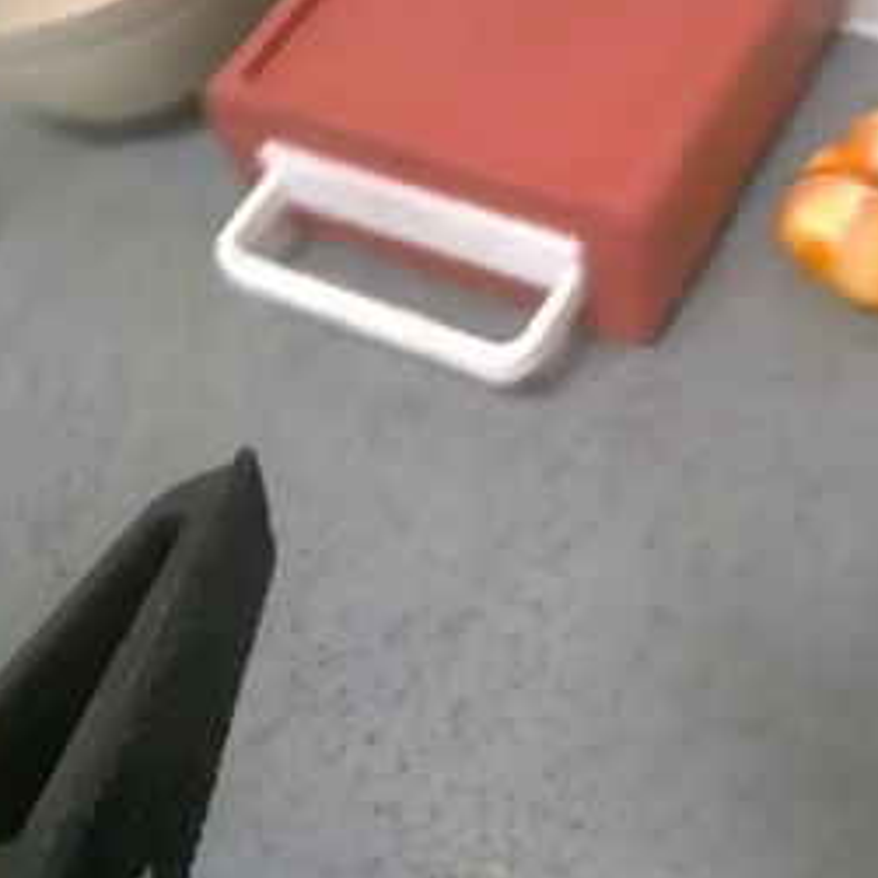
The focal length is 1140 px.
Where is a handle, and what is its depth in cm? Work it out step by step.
Pixel: (309, 183)
Endpoints: (377, 338), (427, 189)
Span in the image = √((427 − 377)² + (338 − 189)²) = 157 px
True span ≈ 6.2 cm
Depth = focal length × true span / span in the image = 1140 × 6.2 / 157 = 45.0 cm
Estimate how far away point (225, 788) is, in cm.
40.3
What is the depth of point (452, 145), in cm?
41.9
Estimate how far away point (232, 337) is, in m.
0.495
